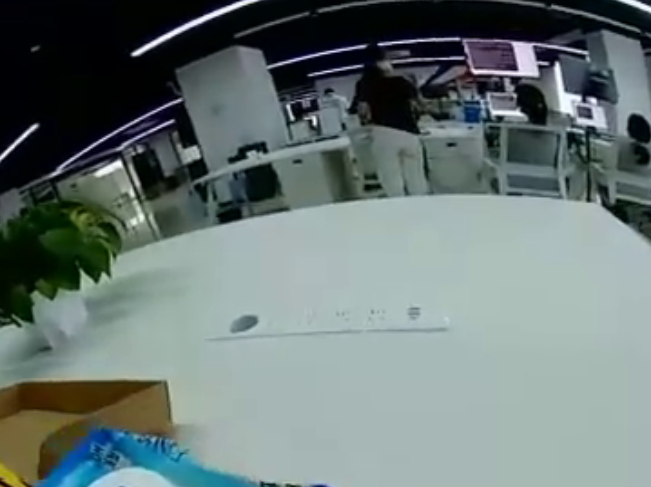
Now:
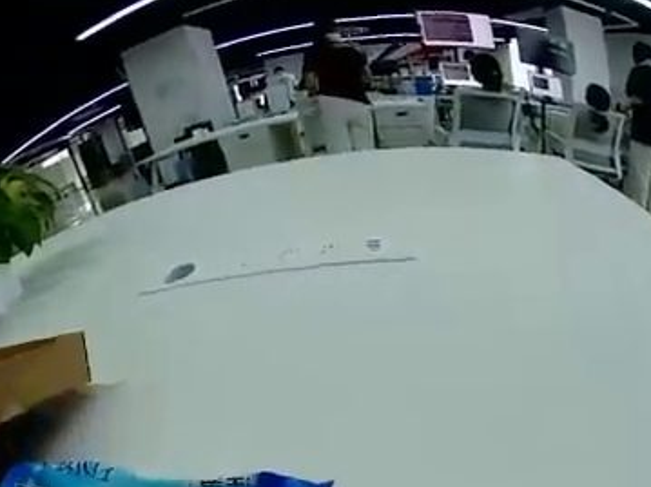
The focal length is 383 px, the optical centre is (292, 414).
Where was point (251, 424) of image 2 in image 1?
[308, 474]
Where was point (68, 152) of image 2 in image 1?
[121, 163]
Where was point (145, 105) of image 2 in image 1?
[200, 123]
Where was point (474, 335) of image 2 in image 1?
[492, 408]
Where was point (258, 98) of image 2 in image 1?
[310, 119]
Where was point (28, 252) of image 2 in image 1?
[95, 278]
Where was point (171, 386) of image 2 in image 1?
[242, 434]
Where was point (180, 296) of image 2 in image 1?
[246, 347]
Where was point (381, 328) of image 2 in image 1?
[417, 398]
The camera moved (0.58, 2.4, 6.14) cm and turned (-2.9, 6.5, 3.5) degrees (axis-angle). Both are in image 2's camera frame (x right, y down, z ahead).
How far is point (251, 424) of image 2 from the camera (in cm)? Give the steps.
Match in image 1: (308, 474)
Lens distortion: small
With the camera's turn undone = (308, 474) rotated by (2.9, -6.5, -3.5) degrees = (268, 455)
Shift in y = 455 − 424 = 31 px
Pixels from centre = 455 − 414 = 41 px
Depth = (focal length × move down − pixels from centre × move ahead) / shift = (383 × 2.4 − 41 × 6.14) / 31 = (919.2 − 251.74) / 31 = 667.46 / 31 = 21.5 cm
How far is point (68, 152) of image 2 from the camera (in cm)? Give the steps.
Match in image 1: (121, 163)
Lens distortion: too large to triangulate
Depth ≈ 405.5 cm
